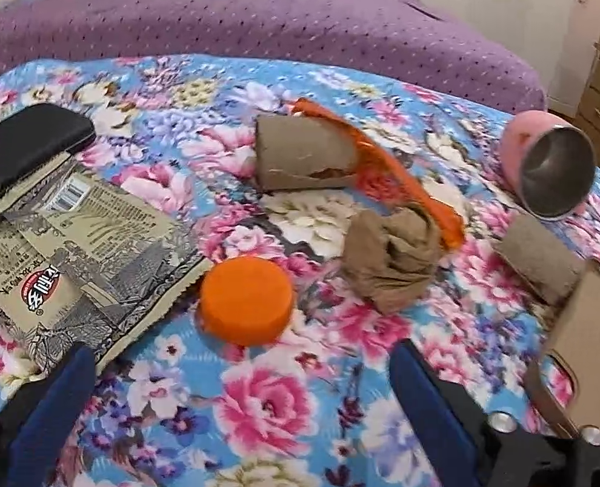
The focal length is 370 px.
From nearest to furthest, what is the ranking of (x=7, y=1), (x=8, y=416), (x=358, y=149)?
(x=8, y=416), (x=358, y=149), (x=7, y=1)

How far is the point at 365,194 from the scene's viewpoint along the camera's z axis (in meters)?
0.229

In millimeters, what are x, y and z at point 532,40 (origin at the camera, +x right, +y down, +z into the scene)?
(1655, -1342, 1917)

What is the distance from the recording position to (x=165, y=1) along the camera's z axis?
0.785 meters

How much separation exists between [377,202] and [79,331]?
17.7cm

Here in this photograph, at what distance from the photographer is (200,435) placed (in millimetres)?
116

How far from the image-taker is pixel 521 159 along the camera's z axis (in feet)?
0.767

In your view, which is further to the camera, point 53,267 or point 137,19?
point 137,19

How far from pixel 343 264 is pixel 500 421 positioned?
0.115m

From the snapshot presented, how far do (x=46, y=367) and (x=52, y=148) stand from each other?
0.501ft

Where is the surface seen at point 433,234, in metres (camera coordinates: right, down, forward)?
(0.061, -0.004, 0.164)

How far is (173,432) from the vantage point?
115 mm

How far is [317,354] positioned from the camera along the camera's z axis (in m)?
0.148

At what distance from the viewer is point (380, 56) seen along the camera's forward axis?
0.818 meters

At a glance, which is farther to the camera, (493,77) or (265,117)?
(493,77)

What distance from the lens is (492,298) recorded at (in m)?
0.185
